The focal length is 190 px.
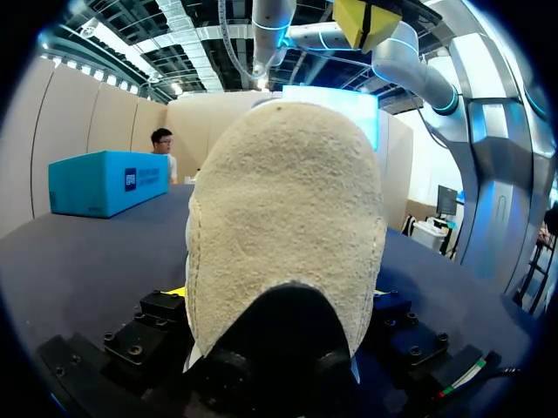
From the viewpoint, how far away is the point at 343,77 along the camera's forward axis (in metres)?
3.445

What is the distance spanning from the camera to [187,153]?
7.210 ft

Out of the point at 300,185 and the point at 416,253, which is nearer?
the point at 300,185

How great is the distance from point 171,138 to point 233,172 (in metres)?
1.926

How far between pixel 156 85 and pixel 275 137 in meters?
6.587

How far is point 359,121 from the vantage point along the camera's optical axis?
162.0cm

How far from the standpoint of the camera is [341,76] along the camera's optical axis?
3416 millimetres

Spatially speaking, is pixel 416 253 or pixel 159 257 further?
pixel 416 253

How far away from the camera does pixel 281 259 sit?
0.172ft

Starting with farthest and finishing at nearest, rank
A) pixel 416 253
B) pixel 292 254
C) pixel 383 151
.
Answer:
pixel 383 151 > pixel 416 253 > pixel 292 254

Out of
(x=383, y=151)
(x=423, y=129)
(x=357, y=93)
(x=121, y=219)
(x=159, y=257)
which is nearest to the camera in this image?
(x=159, y=257)

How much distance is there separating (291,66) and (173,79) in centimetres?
352.2

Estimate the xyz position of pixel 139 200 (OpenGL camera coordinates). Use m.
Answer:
(-0.375, 0.035, -0.402)

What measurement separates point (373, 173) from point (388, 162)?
270.2 centimetres

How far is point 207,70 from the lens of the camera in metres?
3.269

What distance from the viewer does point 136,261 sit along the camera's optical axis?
16.0cm

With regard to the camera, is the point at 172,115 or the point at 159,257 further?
the point at 172,115

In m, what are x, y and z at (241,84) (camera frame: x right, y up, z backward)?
(-1.024, 3.752, -4.357)

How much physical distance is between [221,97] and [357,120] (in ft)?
5.689

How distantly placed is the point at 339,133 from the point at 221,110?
2522 millimetres

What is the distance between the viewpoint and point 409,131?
87.77 inches

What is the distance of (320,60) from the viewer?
9.558 ft

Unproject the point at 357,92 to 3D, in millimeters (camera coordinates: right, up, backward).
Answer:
(865, 1309, -1546)
